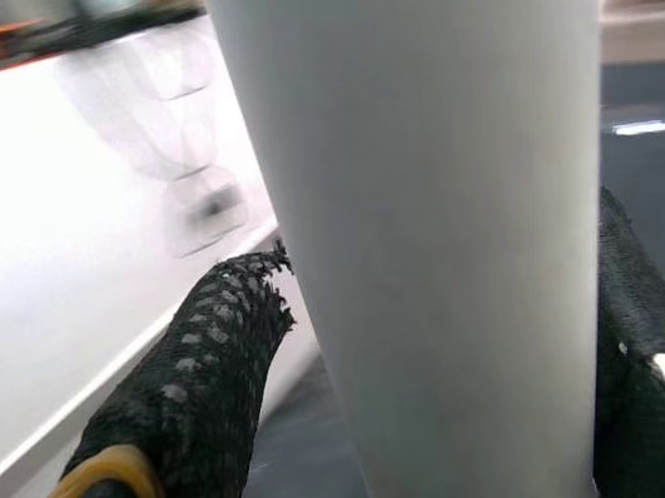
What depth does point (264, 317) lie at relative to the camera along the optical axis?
0.080 metres

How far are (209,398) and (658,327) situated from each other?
0.055 metres

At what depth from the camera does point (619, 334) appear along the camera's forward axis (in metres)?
0.059

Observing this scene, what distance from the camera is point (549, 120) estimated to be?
0.050 meters

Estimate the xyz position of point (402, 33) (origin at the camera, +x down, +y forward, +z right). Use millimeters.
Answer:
(-20, 45, 6)

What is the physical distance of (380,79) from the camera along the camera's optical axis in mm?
47

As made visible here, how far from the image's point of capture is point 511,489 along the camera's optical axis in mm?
61

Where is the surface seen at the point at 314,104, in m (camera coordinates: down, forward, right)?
(-0.015, 0.051, -0.002)

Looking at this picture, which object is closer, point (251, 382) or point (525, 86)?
point (525, 86)

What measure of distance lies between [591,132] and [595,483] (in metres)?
0.046

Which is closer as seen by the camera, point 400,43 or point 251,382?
point 400,43

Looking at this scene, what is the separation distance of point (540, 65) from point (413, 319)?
29mm

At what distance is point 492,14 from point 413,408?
0.043 m

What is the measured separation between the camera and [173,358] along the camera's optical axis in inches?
2.64

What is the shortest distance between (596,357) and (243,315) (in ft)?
0.160

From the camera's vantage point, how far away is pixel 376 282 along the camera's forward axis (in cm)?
5.5

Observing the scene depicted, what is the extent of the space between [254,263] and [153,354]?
2.4 centimetres

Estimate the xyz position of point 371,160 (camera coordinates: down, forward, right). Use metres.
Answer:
(-0.009, 0.051, 0.004)

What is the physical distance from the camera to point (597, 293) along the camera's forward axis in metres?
0.061

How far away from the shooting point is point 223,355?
70 millimetres
